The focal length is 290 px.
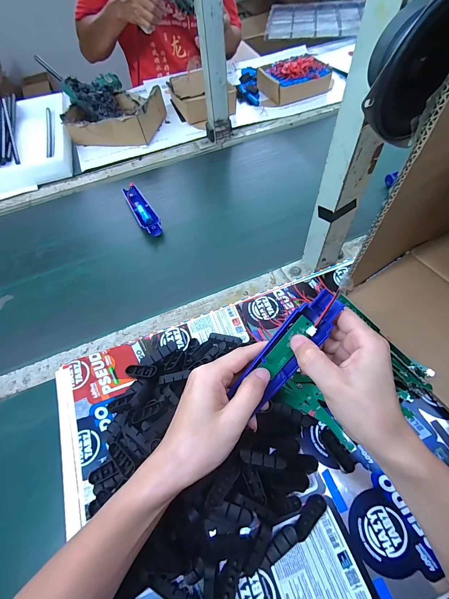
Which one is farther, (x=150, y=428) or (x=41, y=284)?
(x=41, y=284)

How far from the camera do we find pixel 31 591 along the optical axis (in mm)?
225

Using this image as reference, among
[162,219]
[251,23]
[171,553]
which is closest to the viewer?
[171,553]

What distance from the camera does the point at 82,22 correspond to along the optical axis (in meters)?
0.859

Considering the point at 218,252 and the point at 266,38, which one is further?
the point at 266,38

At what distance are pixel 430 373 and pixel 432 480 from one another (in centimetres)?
16.5

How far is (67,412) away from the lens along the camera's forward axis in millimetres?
384

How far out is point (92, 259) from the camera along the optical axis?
54.7 cm

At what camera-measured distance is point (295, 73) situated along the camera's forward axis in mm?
758

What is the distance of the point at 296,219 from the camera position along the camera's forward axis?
0.568 metres

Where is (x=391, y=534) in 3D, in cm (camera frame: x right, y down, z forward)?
(16.9, 23.9, 29.3)

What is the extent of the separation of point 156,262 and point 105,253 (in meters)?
0.097

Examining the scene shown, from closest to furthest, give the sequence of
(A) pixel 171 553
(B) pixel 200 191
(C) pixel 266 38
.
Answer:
1. (A) pixel 171 553
2. (B) pixel 200 191
3. (C) pixel 266 38

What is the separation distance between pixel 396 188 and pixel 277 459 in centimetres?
29.4

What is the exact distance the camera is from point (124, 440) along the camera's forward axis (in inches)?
12.87

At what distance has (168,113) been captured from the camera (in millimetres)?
817

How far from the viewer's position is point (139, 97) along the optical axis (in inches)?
31.43

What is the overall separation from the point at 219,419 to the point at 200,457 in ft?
0.104

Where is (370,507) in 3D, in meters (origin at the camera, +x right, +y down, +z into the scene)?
(0.155, 0.221, 0.306)

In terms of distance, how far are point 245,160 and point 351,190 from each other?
424 millimetres

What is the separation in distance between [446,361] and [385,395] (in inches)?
9.98

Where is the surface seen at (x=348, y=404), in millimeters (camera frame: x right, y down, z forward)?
(102, 86, 236)
